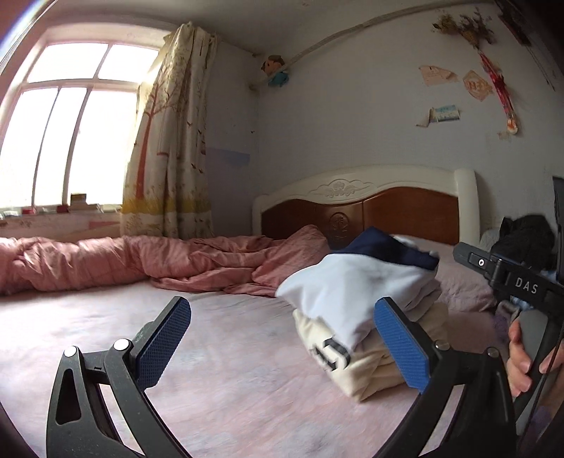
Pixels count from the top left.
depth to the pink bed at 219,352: 37 cm
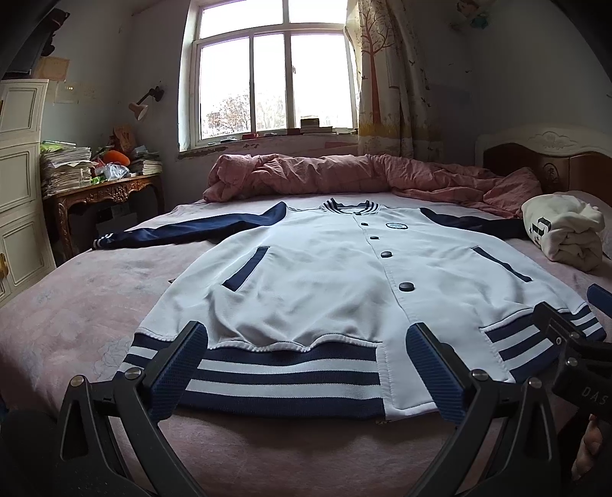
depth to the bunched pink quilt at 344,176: 114 cm
